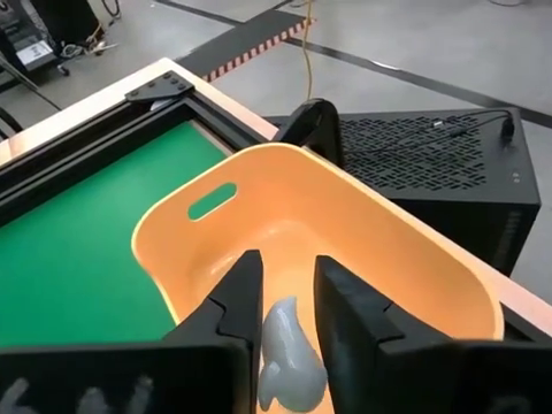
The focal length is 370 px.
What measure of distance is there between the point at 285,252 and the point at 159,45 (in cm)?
283.6

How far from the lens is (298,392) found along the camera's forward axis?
94 millimetres

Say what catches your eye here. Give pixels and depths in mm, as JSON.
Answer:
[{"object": "white trinket", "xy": [288, 350], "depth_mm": 97}]

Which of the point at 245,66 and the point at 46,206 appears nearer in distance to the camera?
the point at 46,206

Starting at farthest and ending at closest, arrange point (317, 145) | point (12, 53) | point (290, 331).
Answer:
point (12, 53)
point (317, 145)
point (290, 331)

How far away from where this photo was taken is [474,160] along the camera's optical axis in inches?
24.81

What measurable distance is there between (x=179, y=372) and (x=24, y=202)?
353mm

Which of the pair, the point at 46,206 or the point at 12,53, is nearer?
the point at 46,206

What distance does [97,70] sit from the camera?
2.594m

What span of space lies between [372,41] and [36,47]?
2.582 m

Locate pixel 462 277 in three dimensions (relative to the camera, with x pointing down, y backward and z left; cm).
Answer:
(2.6, -14.2, -6.9)

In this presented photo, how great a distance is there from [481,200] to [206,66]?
1970 millimetres

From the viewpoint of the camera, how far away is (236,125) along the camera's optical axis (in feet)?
1.056

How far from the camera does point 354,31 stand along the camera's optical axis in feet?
7.266

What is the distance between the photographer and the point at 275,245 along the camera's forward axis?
9.37 inches

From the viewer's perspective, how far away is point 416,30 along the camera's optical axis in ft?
6.804

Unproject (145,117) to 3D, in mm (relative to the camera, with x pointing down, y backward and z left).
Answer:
(-88, -360, 129)

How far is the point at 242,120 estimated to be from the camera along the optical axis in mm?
337
